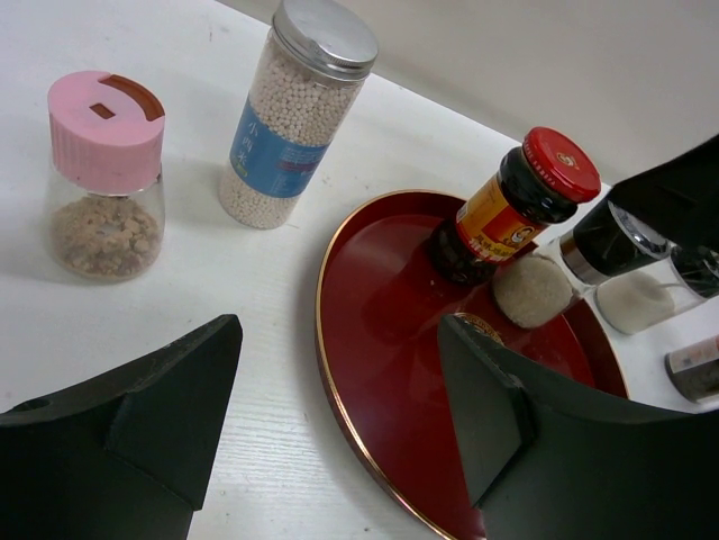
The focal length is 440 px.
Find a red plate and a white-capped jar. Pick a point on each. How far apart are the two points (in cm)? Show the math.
Red plate: at (383, 298), depth ~ 34.7 cm
White-capped jar: at (318, 56), depth ~ 22.1 cm
Offset in the image plane ~ 13.6 cm
Depth offset = 34.7 - 22.1 = 12.6 cm
Distance = sqrt(offset in the image plane**2 + depth offset**2) = sqrt(13.6**2 + 12.6**2) = 18.5 cm
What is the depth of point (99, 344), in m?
0.241
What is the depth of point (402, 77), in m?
0.561
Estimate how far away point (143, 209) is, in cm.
23.0
